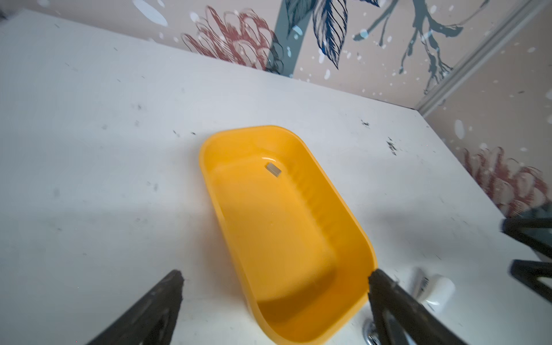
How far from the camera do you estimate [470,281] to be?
34.9 centimetres

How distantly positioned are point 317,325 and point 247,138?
0.229 metres

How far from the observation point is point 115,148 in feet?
0.897

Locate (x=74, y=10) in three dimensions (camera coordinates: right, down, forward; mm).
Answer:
(-416, -305, 400)

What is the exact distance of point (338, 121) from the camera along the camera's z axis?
51.3 centimetres

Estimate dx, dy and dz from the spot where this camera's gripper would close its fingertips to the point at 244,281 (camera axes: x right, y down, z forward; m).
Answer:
(-0.026, 0.043, 0.077)

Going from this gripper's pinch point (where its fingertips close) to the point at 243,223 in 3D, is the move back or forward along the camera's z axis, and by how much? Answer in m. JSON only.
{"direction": "forward", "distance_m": 0.176}

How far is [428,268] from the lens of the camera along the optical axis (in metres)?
0.335

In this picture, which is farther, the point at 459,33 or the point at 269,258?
the point at 459,33

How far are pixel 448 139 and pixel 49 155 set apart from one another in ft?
3.340

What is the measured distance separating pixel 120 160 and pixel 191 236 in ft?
0.470

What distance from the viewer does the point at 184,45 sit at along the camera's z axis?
19.01 inches

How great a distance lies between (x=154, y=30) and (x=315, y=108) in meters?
0.421

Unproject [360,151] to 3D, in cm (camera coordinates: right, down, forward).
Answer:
(20.9, -3.8, 47.1)

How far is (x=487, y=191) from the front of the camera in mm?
594

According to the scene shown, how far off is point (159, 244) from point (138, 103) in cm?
23.6

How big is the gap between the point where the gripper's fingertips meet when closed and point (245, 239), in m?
0.172

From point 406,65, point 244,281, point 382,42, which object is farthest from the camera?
point 406,65

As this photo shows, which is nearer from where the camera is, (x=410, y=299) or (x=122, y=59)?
(x=410, y=299)

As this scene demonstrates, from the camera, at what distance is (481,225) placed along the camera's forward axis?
460 mm

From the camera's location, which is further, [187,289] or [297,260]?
[297,260]

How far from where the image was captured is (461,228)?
1.401 feet

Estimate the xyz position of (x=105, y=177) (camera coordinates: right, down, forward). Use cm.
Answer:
(-21.6, 1.1, 24.7)

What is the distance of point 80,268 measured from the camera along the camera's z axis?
0.192m

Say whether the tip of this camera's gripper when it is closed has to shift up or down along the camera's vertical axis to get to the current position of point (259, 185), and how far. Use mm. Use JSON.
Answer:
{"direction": "up", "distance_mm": 26}

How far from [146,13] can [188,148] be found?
34.1cm

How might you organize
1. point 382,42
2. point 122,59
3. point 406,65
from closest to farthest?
point 122,59
point 382,42
point 406,65
